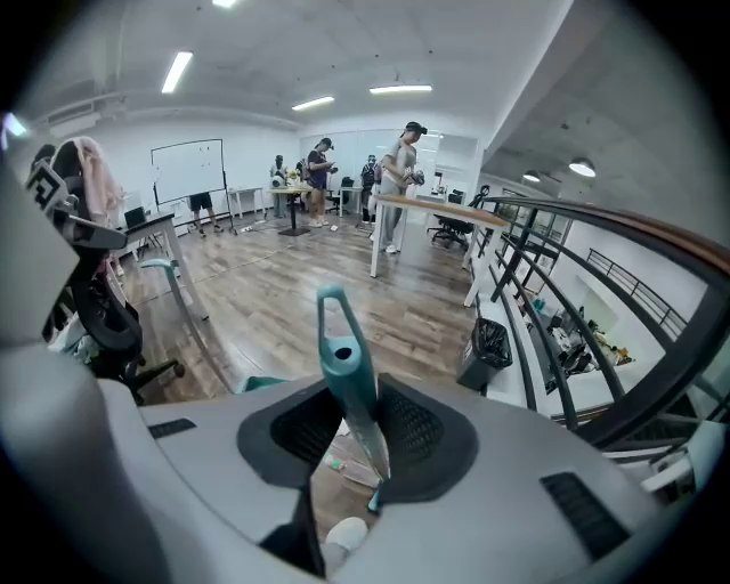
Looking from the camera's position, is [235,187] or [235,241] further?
[235,187]

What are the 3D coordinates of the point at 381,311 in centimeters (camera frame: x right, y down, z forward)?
(14.2, 16.0, 127.3)

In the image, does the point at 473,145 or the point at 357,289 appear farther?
the point at 473,145

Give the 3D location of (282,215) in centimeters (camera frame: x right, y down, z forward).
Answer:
(-206.6, -194.8, 402.3)

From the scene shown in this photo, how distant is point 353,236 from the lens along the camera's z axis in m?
2.778

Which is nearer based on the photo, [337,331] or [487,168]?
[337,331]

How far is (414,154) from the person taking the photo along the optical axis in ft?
5.637

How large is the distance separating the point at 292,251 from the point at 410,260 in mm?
1497

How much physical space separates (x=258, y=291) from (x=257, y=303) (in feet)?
0.598

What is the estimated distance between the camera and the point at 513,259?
1107 millimetres

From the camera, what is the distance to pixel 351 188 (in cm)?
393.6

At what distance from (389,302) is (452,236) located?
250.5cm

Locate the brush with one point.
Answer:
(342, 365)

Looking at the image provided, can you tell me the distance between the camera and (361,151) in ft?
13.171

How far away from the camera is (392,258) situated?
7.007ft

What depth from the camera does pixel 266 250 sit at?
2.092m

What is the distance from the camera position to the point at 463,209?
1136 millimetres

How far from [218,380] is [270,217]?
4231 mm
